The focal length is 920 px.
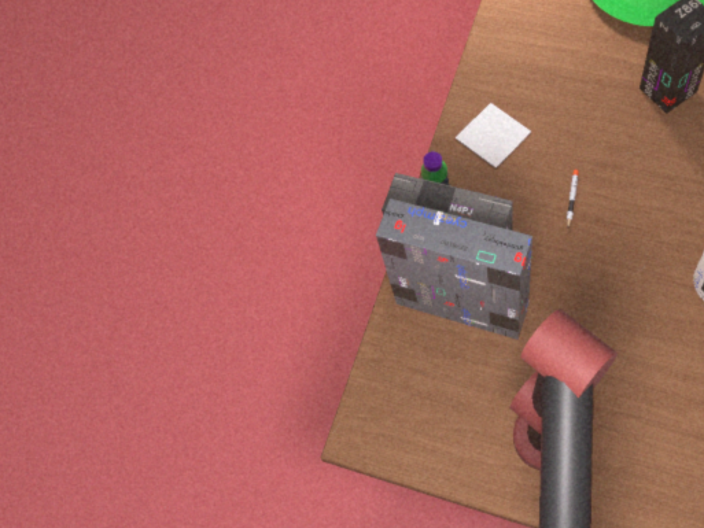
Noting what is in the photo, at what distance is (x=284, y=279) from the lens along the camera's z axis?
2.22 metres

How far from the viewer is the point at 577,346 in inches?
39.27

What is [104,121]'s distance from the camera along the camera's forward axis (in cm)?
248.4

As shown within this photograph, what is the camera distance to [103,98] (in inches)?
99.05

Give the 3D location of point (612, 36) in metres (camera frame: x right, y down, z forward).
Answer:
(0.458, -0.400, 1.603)

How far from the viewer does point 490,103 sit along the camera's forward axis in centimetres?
158.3

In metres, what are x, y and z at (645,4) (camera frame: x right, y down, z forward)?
(0.520, -0.460, 1.615)

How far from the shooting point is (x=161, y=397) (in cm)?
214.5

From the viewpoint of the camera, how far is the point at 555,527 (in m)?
0.99

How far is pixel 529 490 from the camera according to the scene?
1320 mm

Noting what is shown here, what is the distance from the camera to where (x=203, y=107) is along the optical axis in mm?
2453

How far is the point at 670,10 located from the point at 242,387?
1238 mm

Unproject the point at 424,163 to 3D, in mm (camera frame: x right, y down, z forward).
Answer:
(114, -157, 1442)
